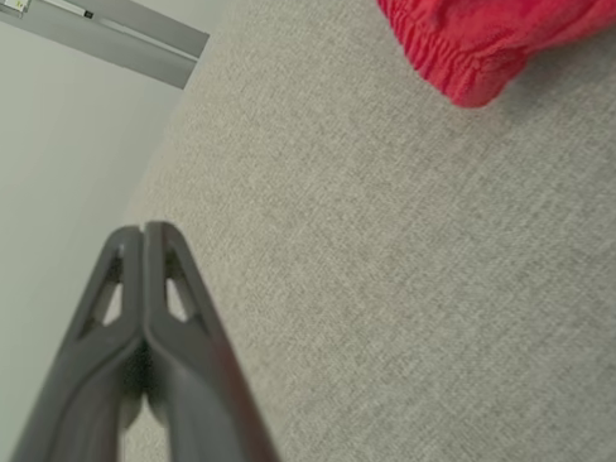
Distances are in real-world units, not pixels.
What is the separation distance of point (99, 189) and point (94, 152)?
57 millimetres

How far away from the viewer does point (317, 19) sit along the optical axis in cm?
30.0

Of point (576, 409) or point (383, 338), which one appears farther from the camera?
point (383, 338)

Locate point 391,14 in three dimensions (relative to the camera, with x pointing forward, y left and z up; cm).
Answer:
(19.4, -2.4, 6.4)

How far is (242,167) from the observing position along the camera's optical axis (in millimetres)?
316

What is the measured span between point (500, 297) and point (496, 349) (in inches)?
0.55

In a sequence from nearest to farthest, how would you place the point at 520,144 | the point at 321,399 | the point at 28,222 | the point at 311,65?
the point at 520,144, the point at 321,399, the point at 311,65, the point at 28,222

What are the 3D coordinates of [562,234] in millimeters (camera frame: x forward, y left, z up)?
(183, -62, 0)

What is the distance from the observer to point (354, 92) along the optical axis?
26.3cm

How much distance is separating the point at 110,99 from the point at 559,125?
2.038ft

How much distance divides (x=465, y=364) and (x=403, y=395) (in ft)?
0.074

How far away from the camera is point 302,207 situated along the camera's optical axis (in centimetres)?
26.5

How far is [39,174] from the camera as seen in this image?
0.739 m

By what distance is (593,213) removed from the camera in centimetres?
17.9

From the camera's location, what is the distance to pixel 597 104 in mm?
186

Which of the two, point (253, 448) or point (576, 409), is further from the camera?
point (576, 409)

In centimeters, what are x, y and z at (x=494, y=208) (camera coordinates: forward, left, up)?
(19.9, -5.1, 0.7)

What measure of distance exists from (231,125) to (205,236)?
64 mm

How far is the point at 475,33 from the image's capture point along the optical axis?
6.79 inches

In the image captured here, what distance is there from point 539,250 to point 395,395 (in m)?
0.060

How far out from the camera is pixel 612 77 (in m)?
0.184

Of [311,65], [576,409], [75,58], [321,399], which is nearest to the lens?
[576,409]

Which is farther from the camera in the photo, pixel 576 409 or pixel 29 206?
pixel 29 206
